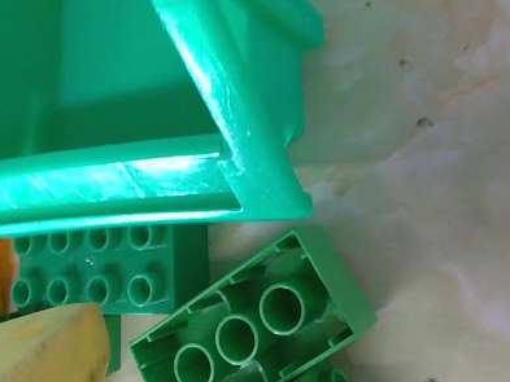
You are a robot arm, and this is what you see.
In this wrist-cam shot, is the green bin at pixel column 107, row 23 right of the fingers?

no

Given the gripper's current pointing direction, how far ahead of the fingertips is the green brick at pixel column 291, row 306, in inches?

1.4 inches

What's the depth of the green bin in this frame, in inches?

7.5 inches

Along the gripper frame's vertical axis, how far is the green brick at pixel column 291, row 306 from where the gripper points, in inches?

down 1.2 inches

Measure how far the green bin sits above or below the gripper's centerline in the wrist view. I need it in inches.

up 1.1 inches

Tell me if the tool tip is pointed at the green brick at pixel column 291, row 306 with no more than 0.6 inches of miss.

no

